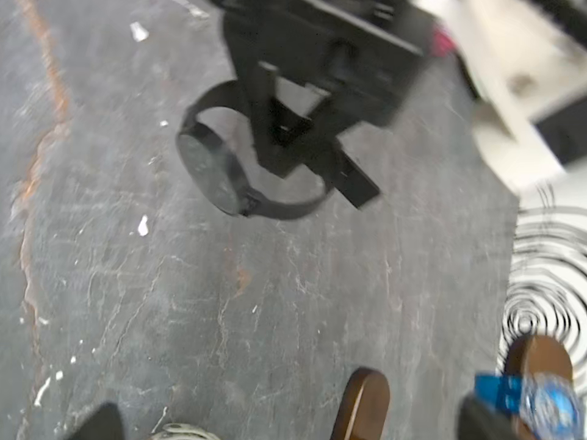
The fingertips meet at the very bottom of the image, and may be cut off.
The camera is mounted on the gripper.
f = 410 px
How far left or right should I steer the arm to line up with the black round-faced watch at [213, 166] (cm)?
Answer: 3.5 to the left
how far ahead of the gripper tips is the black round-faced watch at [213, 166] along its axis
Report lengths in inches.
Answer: 3.8
